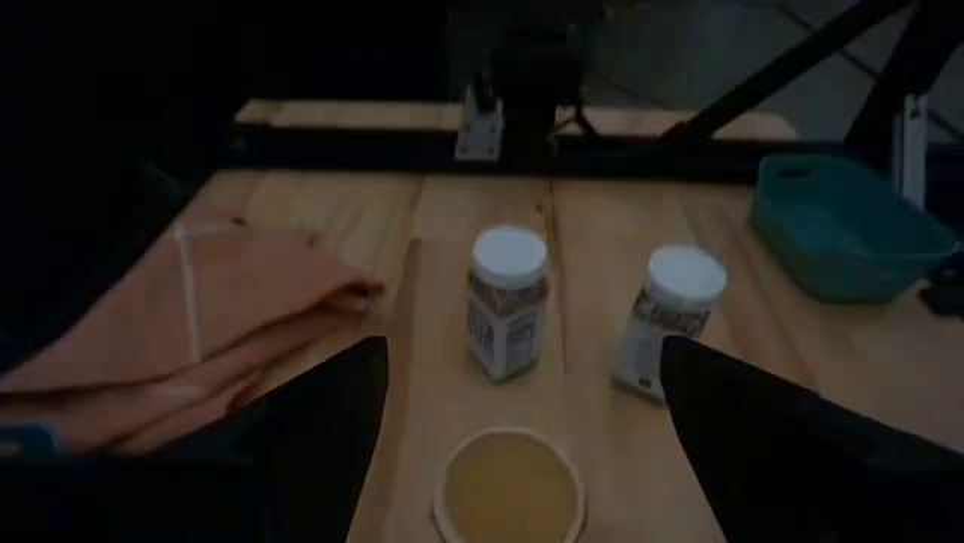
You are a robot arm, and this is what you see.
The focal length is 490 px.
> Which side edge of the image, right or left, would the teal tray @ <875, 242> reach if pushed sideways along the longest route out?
left
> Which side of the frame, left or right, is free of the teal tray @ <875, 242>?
left
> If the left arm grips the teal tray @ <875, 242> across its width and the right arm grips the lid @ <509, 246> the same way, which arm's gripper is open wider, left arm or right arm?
left arm
